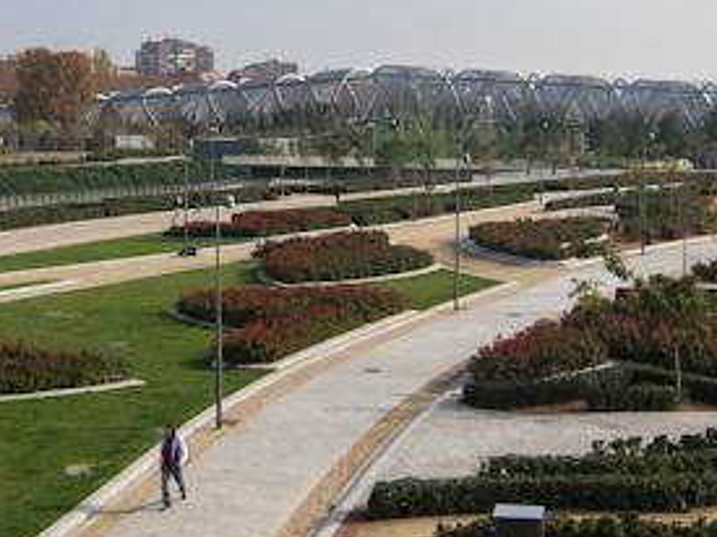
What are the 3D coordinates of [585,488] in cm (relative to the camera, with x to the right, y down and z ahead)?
(329, 323, 1910)

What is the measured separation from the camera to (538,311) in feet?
126

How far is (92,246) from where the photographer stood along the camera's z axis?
52.6 meters

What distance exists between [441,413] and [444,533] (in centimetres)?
854

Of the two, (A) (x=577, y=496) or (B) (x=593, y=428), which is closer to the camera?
(A) (x=577, y=496)

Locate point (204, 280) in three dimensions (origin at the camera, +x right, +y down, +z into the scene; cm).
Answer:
(-525, 40, 4305)

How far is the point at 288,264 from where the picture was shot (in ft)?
138

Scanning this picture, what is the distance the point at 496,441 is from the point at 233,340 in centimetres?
868

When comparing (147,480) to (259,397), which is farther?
(259,397)

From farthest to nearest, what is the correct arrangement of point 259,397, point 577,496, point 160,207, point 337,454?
point 160,207 → point 259,397 → point 337,454 → point 577,496

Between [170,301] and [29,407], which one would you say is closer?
[29,407]

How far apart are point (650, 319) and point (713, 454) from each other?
7.57 metres

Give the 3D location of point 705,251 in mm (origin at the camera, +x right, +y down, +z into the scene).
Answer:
(14184, -703, 54115)

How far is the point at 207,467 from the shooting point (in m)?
21.5

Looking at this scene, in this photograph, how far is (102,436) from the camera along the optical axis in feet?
74.9

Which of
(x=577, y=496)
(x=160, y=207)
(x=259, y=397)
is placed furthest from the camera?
(x=160, y=207)

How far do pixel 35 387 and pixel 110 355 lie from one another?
13.5 feet

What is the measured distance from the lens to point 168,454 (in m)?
19.2

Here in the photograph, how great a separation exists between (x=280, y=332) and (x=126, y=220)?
34.2 meters

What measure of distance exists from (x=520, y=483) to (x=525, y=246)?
104 feet

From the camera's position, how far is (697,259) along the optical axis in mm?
50843

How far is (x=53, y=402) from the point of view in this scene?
83.1ft

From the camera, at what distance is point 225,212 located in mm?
63504
